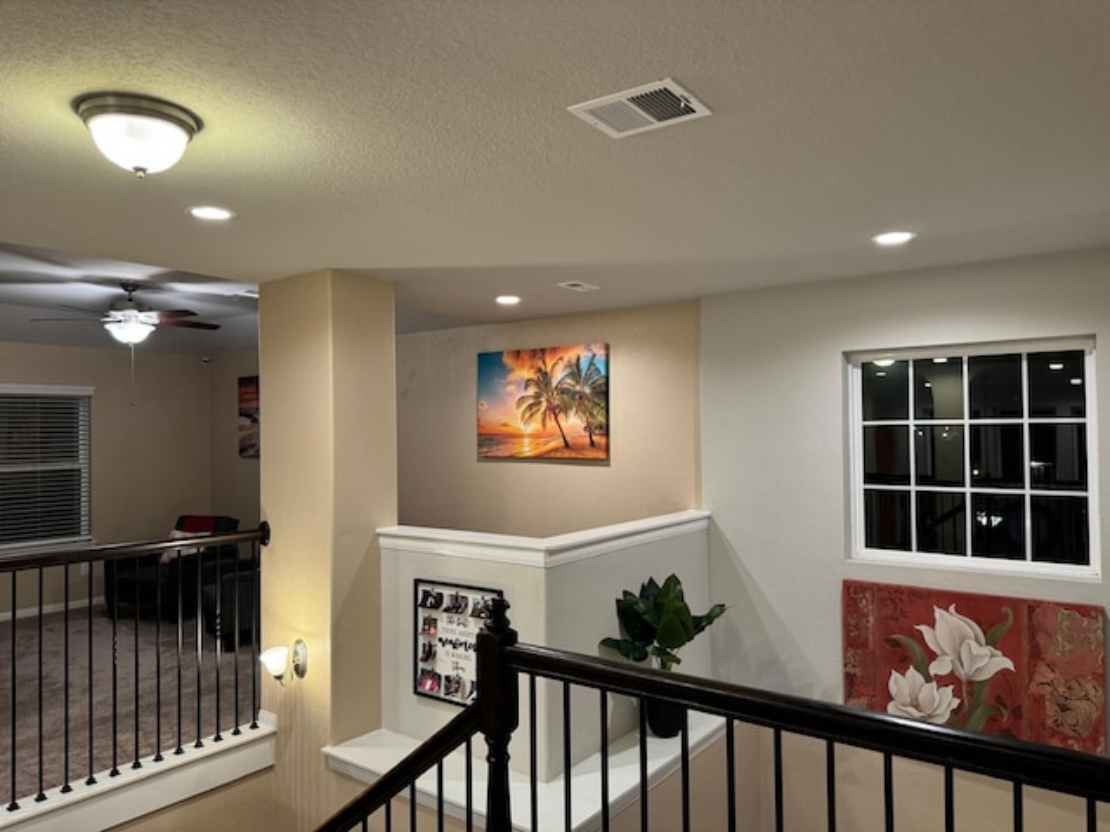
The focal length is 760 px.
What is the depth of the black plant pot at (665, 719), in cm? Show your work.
Opposite edges: (645, 719), (686, 719)
True span: about 20.5 cm
Apparent span = 686 - 645 = 41 px
Depth = focal length * true span / apparent span = 760 * 20.5 / 41 = 380.0 cm
